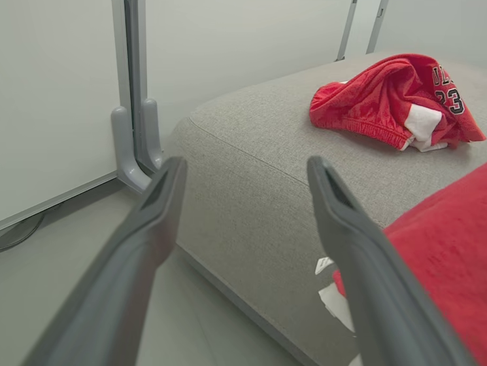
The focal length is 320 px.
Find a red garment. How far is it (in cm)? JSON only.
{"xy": [365, 105], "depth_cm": 39.9}
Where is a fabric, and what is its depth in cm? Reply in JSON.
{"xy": [246, 140], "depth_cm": 44.4}
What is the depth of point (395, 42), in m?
1.343
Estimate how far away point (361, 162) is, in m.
0.392
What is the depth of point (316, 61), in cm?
137.0
